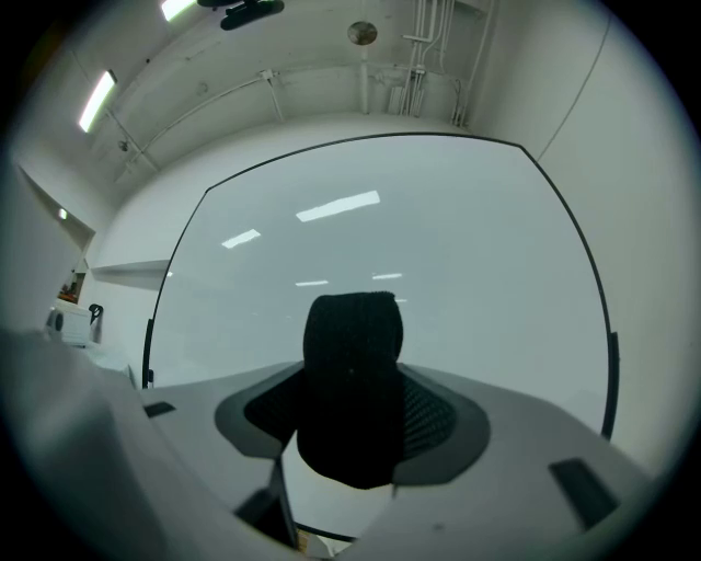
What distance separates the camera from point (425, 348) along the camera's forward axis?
7.18 inches

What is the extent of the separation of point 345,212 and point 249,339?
0.274m

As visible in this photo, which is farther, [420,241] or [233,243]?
[233,243]

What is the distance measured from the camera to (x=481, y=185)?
0.252 metres

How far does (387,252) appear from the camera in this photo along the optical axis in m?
0.239

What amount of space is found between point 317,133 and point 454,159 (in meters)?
1.178

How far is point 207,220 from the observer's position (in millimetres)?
413

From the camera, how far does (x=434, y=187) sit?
0.269 meters

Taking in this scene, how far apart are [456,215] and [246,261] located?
39.6cm

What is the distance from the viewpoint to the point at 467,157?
0.290 m

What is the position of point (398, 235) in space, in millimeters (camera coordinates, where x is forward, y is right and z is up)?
(247, 70, 71)

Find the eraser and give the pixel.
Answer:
(351,341)

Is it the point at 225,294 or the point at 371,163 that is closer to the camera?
the point at 225,294

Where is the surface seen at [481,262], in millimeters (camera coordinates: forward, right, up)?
(204, 186, 27)

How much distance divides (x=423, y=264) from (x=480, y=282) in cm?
8.4

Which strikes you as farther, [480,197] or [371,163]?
[371,163]

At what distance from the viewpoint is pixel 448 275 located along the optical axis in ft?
0.683

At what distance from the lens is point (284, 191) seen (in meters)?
0.357

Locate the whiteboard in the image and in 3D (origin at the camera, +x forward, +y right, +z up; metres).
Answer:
(460, 264), at (0.210, 0.152, 0.023)
